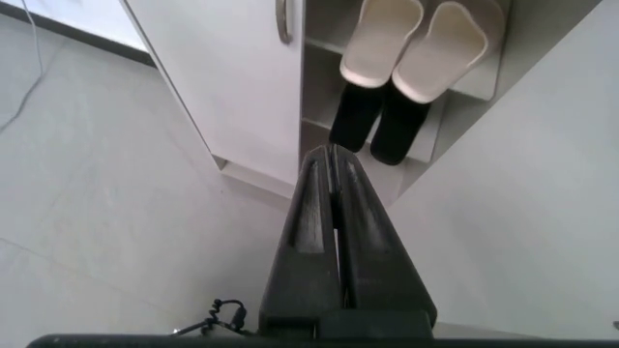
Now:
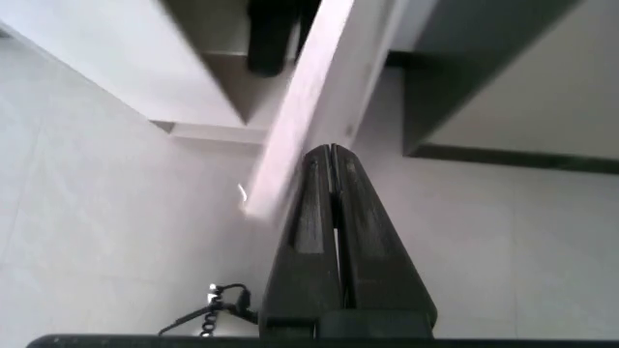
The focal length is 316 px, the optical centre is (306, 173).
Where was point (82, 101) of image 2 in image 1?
[151, 123]
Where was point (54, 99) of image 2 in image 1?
[128, 115]
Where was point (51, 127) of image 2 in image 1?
[116, 138]
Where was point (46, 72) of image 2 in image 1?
[129, 92]
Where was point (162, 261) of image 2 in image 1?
[177, 289]
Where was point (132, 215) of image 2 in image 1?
[162, 236]
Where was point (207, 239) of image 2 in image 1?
[226, 278]
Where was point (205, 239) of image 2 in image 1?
[224, 278]
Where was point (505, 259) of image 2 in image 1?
out of view
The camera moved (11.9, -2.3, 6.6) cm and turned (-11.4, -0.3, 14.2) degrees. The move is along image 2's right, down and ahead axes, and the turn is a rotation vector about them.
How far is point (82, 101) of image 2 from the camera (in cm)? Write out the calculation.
Match in image 1: (151, 123)
Lens distortion: small
With the camera's turn undone = (151, 123) rotated by (11.4, 0.3, -14.2) degrees = (131, 98)
Shift in x = 131 − 82 = 49 px
Pixels from centre = 131 − 306 = -175 px
Depth = (focal length × move right − pixels from centre × move ahead) ÷ shift = (316 × 11.9 − (-175) × 6.6) ÷ 49 = (3760.4 − (-1155)) ÷ 49 = 4915.4 ÷ 49 = 100.3 cm
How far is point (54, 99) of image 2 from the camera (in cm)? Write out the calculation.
Match in image 1: (128, 115)
Lens distortion: small
With the camera's turn undone = (128, 115) rotated by (11.4, 0.3, -14.2) degrees = (105, 96)
Shift in x = 105 − 54 = 51 px
Pixels from centre = 105 − 306 = -201 px
Depth = (focal length × move right − pixels from centre × move ahead) ÷ shift = (316 × 11.9 − (-201) × 6.6) ÷ 51 = (3760.4 − (-1326.6)) ÷ 51 = 5087 ÷ 51 = 99.7 cm
